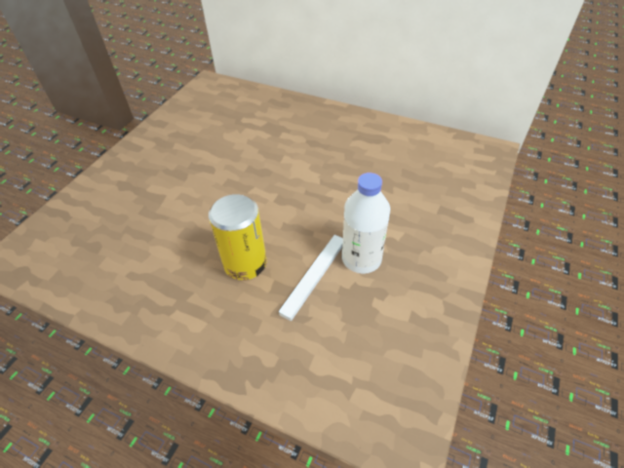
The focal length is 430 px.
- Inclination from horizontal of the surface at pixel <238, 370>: 0°
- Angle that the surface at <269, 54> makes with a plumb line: 0°
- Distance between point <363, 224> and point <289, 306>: 16 centimeters
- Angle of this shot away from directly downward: 41°
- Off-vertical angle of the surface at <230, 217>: 90°
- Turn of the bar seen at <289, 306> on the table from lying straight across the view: 59°
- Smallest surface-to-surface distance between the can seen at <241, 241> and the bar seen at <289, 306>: 6 centimeters
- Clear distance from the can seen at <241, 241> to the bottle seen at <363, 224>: 12 centimeters
